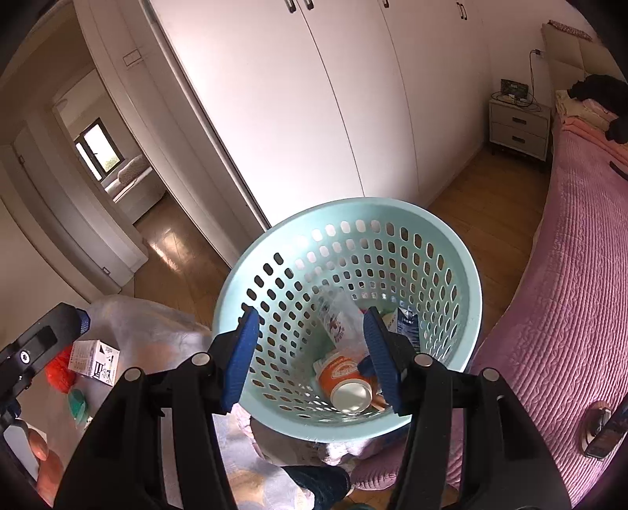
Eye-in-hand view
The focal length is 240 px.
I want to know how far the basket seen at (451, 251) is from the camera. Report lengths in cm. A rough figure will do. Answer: 20 cm.
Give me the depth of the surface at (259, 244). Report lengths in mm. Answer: 297 mm.
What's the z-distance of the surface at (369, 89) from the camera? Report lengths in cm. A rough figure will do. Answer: 64 cm.
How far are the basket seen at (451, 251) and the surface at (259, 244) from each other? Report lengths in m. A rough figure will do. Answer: 0.22 m.
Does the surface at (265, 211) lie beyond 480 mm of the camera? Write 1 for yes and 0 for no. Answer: 1
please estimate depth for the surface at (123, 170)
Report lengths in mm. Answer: 3236 mm.
